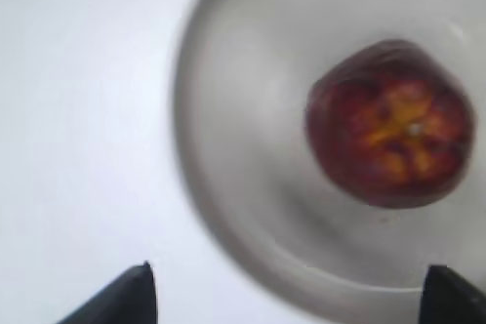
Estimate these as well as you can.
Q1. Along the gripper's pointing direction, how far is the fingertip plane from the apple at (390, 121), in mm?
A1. 125 mm forward.

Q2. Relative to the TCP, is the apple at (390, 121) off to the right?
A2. Yes

